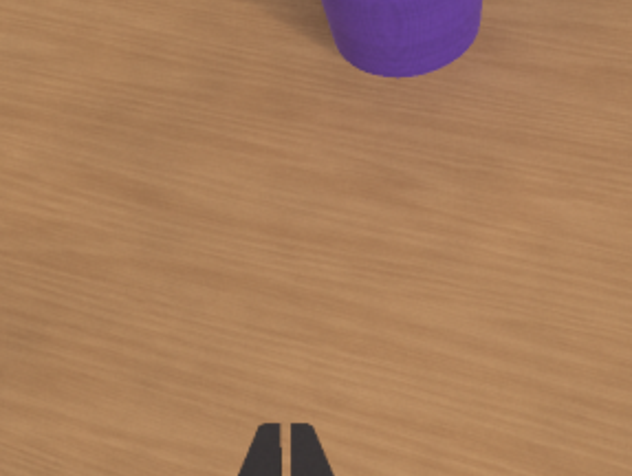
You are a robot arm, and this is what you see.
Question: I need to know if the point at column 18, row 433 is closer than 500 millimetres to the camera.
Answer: Yes.

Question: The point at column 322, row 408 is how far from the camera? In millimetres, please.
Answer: 295

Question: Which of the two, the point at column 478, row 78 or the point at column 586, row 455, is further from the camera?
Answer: point at column 478, row 78

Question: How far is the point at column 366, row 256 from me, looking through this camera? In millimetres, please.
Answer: 323

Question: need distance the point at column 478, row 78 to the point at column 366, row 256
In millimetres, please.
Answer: 79

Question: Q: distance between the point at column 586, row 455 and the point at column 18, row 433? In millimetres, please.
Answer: 160

